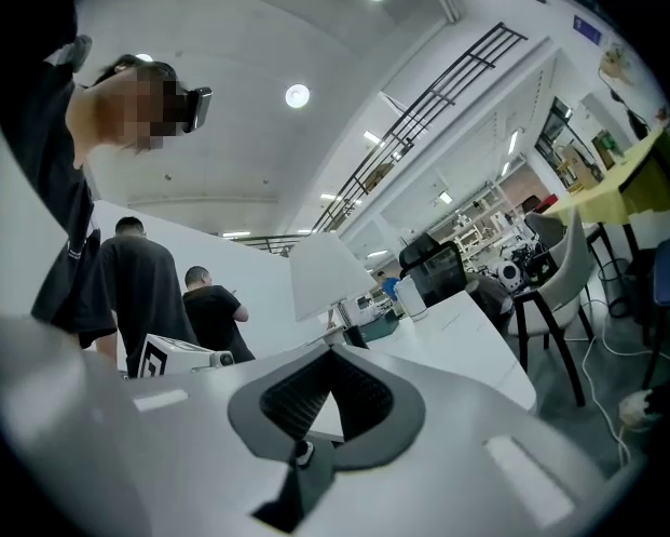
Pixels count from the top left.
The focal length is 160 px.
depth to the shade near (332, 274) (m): 0.32
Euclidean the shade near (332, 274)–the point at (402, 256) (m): 1.14
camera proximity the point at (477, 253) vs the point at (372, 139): point at (477, 253)
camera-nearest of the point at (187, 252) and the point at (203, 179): point at (187, 252)
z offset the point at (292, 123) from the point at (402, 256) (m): 1.77
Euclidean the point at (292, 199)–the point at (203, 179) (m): 2.91
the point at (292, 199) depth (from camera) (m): 5.38
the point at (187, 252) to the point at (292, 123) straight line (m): 3.66
